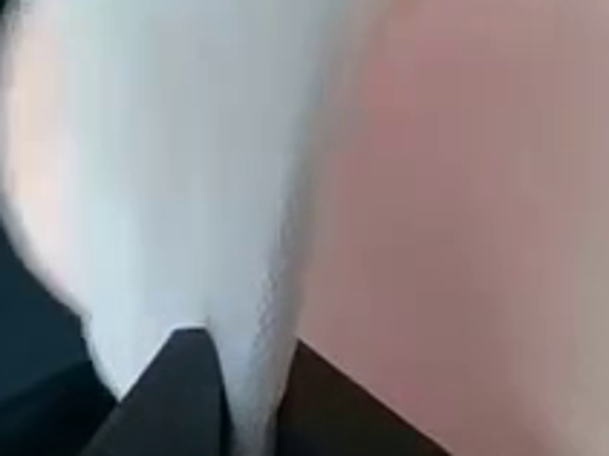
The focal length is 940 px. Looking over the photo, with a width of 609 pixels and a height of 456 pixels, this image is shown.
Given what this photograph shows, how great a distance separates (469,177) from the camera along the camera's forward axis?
0.481 ft

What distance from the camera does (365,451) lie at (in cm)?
7.6

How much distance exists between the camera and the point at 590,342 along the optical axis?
5.96 inches

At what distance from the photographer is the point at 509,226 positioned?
149mm

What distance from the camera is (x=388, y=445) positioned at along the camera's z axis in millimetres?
78

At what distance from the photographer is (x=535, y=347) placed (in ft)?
0.504

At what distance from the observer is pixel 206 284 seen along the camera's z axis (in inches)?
4.03

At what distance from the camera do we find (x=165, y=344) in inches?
3.91
